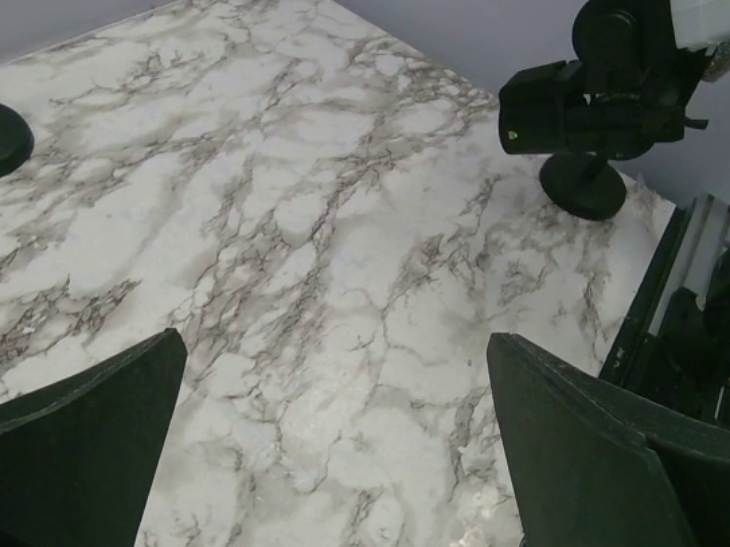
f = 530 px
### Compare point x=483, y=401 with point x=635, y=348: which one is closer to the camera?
point x=483, y=401

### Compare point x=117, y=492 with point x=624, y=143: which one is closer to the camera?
point x=117, y=492

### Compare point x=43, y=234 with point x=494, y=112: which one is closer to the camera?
point x=43, y=234

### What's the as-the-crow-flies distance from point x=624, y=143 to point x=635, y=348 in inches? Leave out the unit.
9.0

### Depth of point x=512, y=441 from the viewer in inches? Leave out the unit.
5.0

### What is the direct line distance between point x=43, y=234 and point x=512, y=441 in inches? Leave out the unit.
18.6

